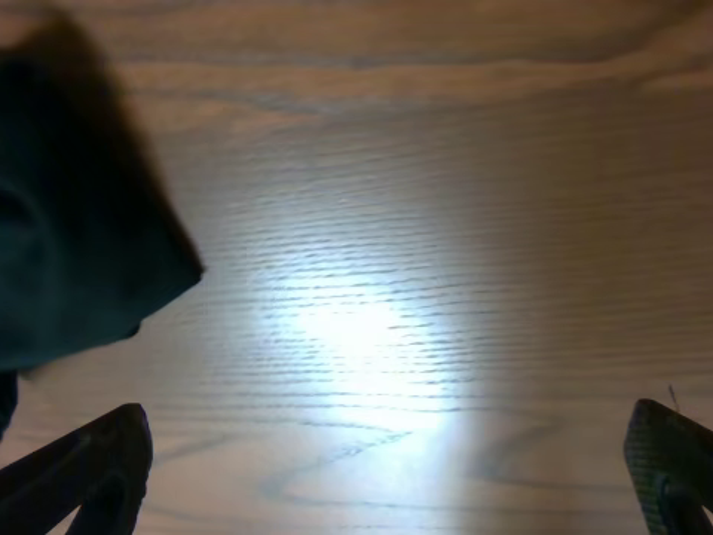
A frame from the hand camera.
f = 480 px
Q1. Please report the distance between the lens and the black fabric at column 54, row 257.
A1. Close to 19.6 cm.

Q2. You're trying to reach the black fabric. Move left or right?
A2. Should be left.

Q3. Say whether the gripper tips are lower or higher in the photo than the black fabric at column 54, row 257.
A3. The gripper tips are lower in the photo.

